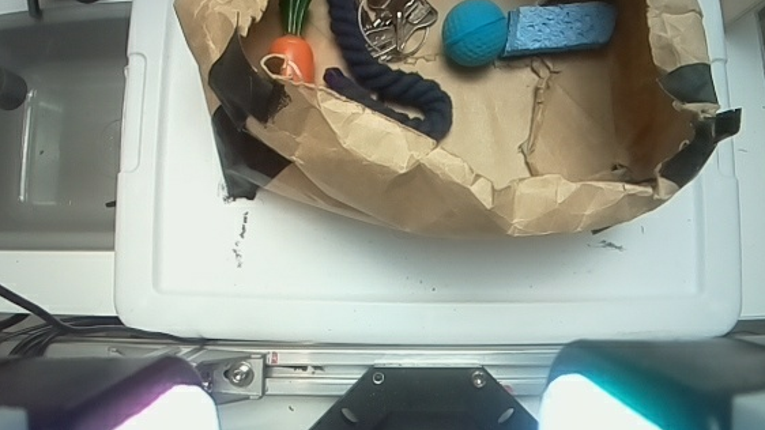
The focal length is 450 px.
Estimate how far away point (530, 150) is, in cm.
28.6
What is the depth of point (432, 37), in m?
0.295
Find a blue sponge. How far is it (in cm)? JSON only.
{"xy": [560, 27], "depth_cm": 27.1}
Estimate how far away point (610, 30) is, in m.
0.271
